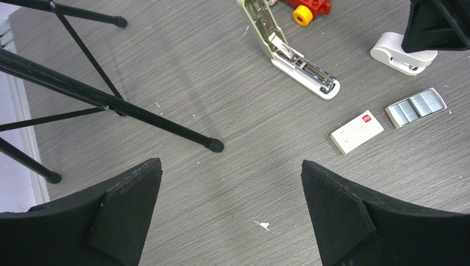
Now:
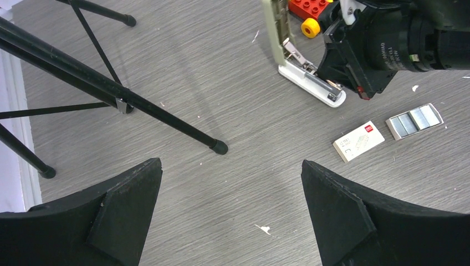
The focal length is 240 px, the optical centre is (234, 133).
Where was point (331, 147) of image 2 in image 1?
[328, 139]
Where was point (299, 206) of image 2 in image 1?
[297, 201]
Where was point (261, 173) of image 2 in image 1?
[258, 169]
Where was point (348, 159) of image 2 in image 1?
[346, 151]
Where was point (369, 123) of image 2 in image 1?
[367, 113]
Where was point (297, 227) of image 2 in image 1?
[297, 222]
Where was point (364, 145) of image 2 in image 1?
[363, 136]
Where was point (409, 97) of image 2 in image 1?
[410, 82]
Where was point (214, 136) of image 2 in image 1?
[210, 134]
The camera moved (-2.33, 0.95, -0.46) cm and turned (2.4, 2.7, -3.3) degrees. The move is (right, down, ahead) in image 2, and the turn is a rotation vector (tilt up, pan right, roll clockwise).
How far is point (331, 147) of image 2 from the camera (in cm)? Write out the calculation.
Match in image 1: (328, 139)
Lens distortion: small
Without the rotation = (328, 139) rotated by (-2.4, -2.7, 3.3) degrees = (315, 154)
Parallax in x = 315 - 331 = -16 px
Pixels from centre = 315 - 234 = 81 px
Depth = (focal length * move right - pixels from centre * move ahead) / parallax = (240 * (-2.33) - 81 * (-0.46)) / (-16) = (-559.2 - (-37.26)) / (-16) = -521.94 / (-16) = 32.6 cm
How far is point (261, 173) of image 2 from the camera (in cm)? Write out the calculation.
Match in image 1: (258, 169)
Lens distortion: small
Without the rotation = (258, 169) rotated by (-2.4, -2.7, 3.3) degrees = (244, 180)
Parallax in x = 244 - 261 = -17 px
Pixels from centre = 244 - 234 = 10 px
Depth = (focal length * move right - pixels from centre * move ahead) / parallax = (240 * (-2.33) - 10 * (-0.46)) / (-17) = (-559.2 - (-4.6)) / (-17) = -554.6 / (-17) = 32.6 cm
